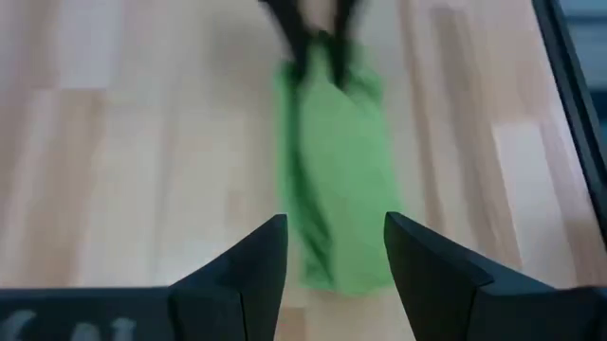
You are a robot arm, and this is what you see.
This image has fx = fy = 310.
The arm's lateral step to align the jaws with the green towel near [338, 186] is 10 mm to the right.
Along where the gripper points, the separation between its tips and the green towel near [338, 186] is 84 mm.
